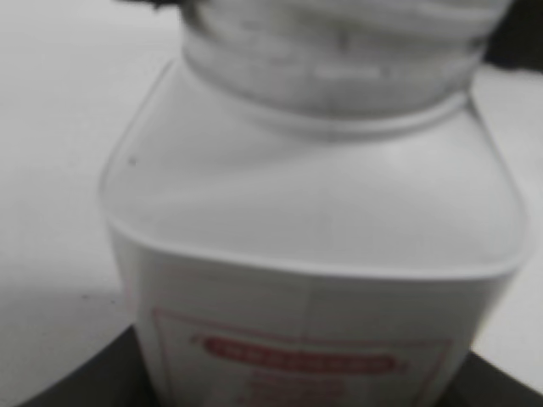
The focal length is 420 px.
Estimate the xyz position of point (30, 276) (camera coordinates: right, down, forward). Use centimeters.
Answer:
(-8.1, 2.9, 14.2)

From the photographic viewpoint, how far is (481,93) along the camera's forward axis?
0.30m

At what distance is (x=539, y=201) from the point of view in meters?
0.21

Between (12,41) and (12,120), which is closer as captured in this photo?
(12,120)

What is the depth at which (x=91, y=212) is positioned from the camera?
6.63 inches

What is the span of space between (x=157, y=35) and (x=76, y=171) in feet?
0.53

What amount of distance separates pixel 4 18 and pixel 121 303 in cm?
27.0

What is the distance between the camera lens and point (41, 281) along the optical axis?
0.14 meters

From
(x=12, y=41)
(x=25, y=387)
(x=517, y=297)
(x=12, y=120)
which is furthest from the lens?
(x=12, y=41)

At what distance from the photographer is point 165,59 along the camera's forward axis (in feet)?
0.92

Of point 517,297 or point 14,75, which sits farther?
point 14,75

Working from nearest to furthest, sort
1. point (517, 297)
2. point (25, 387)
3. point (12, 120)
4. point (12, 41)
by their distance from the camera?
point (25, 387)
point (517, 297)
point (12, 120)
point (12, 41)

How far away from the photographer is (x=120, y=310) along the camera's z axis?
0.451 ft

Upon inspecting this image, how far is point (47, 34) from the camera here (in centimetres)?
29.1

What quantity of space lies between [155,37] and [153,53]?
26 millimetres

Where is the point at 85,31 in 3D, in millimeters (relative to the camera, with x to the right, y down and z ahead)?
(-133, -113, 301)

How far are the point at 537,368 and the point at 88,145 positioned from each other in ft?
0.66

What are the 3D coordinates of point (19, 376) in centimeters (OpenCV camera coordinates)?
(-7.0, 5.2, 11.7)

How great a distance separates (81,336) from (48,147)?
106 millimetres

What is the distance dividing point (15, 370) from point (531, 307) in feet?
0.56

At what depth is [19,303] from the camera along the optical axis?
134 mm

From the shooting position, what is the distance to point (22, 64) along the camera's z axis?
0.835 ft

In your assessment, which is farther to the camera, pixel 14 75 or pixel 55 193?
pixel 14 75
